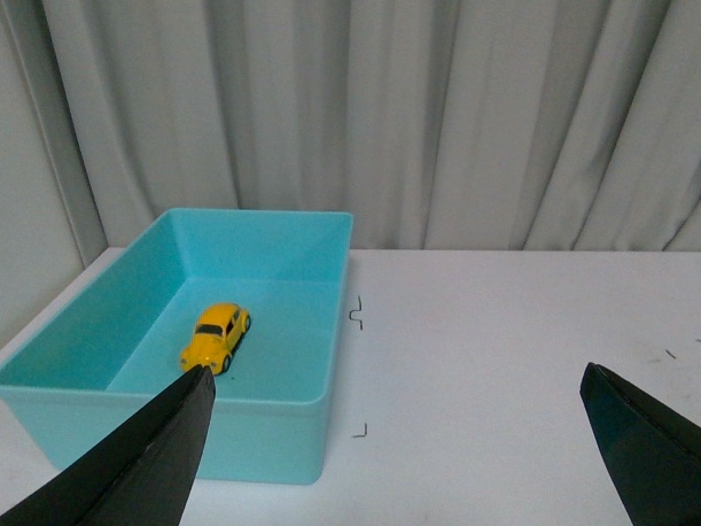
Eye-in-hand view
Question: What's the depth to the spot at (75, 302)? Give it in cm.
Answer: Somewhere near 40cm.

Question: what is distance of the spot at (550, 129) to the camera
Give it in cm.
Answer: 58cm.

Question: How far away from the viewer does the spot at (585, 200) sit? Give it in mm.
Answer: 630mm.

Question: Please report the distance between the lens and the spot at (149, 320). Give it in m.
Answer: Estimated at 0.52m.

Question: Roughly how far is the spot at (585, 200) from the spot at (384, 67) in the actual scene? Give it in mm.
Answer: roughly 331mm

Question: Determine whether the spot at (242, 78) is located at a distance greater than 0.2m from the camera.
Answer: yes

